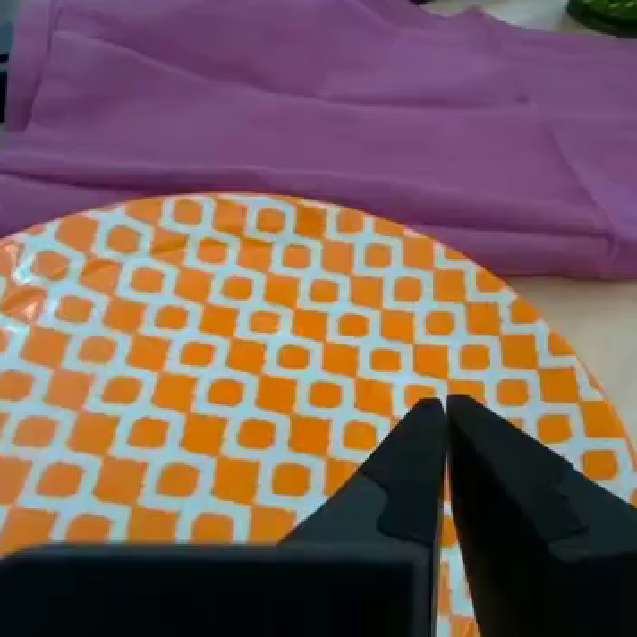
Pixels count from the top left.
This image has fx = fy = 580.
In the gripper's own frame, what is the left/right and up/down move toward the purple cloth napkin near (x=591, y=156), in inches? Right: 3.4 inches / up: 1.4 inches
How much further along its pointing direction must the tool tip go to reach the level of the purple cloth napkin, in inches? 8.0 inches
